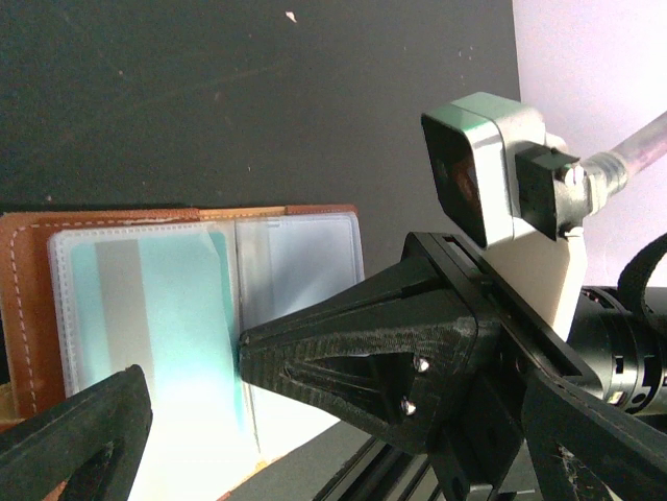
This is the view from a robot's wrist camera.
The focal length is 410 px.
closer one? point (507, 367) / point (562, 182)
point (562, 182)

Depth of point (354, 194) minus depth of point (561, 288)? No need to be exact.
0.10 m

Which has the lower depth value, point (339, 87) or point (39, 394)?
point (39, 394)

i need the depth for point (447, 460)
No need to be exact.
0.14 m

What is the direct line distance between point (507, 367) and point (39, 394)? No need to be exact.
0.13 m

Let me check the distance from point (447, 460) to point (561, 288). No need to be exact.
0.07 m

